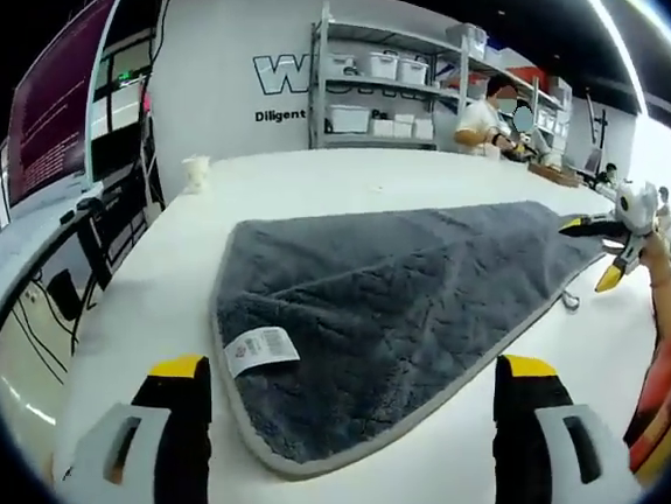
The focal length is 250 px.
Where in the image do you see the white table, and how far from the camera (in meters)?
(321, 177), 0.595 meters

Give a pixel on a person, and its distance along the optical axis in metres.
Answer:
[484, 119], 1.251 metres

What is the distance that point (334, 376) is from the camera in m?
0.150

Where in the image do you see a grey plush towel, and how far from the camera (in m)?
(404,312), 0.201 m

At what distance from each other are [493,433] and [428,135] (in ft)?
9.501

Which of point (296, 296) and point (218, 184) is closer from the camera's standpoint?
point (296, 296)

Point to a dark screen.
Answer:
(60, 99)

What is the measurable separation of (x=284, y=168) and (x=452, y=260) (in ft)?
1.899

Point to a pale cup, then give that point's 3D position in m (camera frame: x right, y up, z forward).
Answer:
[194,173], at (-0.340, 0.186, 0.501)

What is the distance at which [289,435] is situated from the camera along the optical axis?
0.373 feet

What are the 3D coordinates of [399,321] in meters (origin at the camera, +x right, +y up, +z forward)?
(0.052, -0.057, 0.192)

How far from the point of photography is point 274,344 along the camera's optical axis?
163mm

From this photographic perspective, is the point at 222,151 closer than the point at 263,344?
No

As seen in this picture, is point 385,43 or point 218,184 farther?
point 385,43

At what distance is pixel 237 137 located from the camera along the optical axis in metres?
2.272

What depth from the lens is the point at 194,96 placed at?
184.8 centimetres

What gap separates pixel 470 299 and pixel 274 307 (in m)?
0.181

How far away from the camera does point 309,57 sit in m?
2.031

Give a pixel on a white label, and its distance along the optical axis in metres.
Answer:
(263, 347), 0.160 metres

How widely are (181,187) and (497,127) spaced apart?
2.966 meters

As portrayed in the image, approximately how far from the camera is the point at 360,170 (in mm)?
664

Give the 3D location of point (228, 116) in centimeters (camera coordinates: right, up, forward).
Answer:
(-113.6, 140.1, 211.9)

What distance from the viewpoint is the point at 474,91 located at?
2.263m
